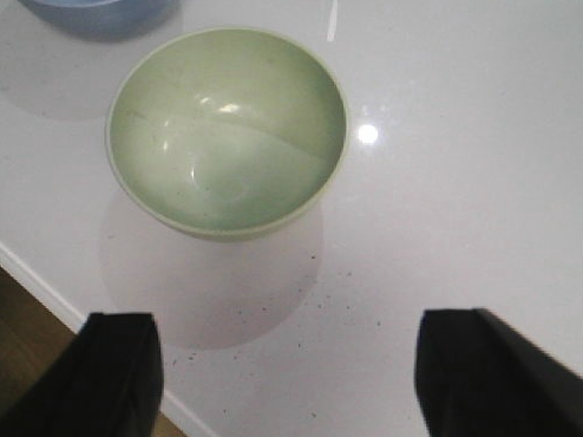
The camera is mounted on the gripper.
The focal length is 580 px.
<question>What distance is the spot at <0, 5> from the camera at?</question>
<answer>roughly 42.1 cm</answer>
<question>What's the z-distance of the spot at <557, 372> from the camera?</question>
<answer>roughly 9.0 cm</answer>
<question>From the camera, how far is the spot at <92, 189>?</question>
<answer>roughly 36.3 cm</answer>
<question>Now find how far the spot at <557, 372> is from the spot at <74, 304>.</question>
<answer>roughly 29.5 cm</answer>
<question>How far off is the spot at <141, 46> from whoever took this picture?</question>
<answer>roughly 41.1 cm</answer>
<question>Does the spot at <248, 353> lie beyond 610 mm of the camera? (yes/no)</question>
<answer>no</answer>
